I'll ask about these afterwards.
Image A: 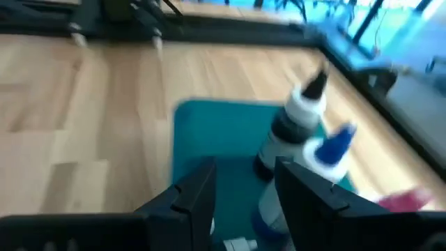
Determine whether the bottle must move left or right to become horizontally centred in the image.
left
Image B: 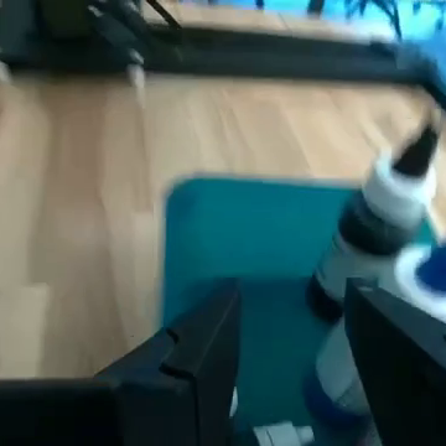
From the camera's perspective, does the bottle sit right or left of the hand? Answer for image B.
right
